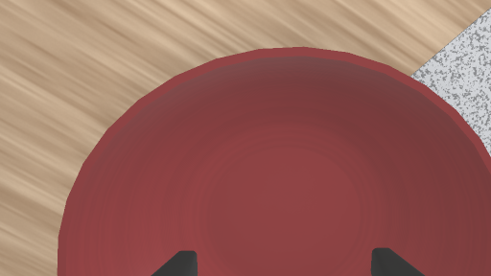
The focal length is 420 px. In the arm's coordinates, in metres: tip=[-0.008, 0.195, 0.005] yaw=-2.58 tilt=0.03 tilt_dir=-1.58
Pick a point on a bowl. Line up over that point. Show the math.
Bowl: pixel (288, 175)
Going straight down, the gripper lands at: (279, 200)
Error right in the picture ≈ 0.004 m
Error up in the picture ≈ 0.012 m
Picture right, in the arm's axes = (cos(yaw), sin(yaw)) = (cos(-2.58), sin(-2.58)) = (-0.846, -0.533)
Picture up, in the arm's axes = (-sin(yaw), cos(yaw)) = (0.533, -0.846)
Move = error right * picture right + error up * picture up = 0.004 * (-0.846, -0.533) + 0.012 * (0.533, -0.846) = (0.003, -0.012) m
Target = tip + move = (-0.008, 0.195) + (0.003, -0.012) = (-0.005, 0.183) m
Length of the move = sqrt(0.003^2 + (-0.012)^2) = 0.012 m
Lined up before the move (within 0.02 m)? 0.012 < 0.02, so yes
